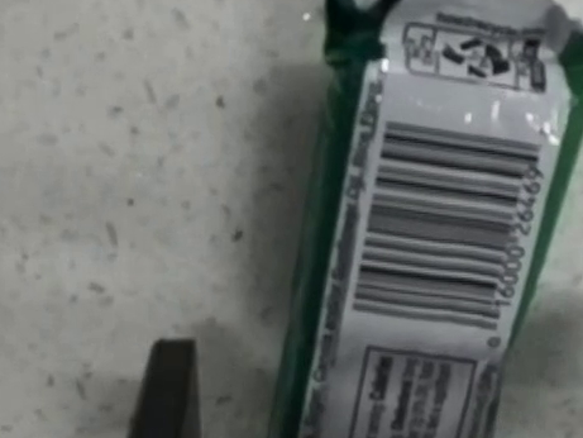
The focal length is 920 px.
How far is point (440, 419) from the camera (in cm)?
16.0
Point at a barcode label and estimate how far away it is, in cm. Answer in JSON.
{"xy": [458, 180], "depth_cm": 14.6}
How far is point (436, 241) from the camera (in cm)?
14.9
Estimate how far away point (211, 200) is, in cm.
17.1
